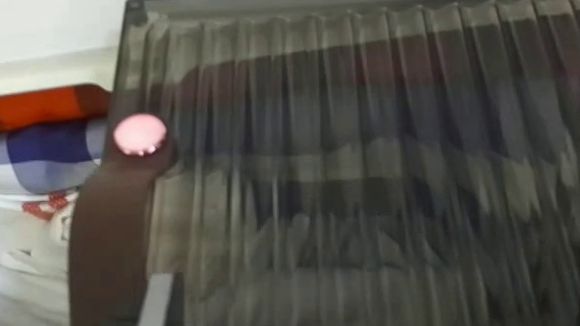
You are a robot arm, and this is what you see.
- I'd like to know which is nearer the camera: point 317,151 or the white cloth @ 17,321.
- Point 317,151.
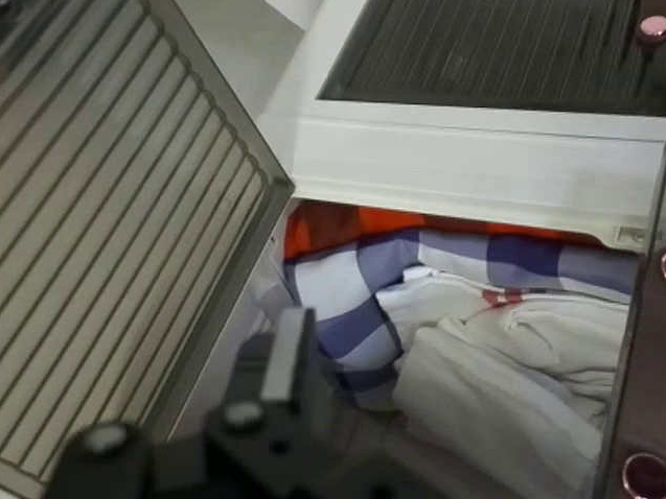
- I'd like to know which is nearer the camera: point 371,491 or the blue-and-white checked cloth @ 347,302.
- Point 371,491.
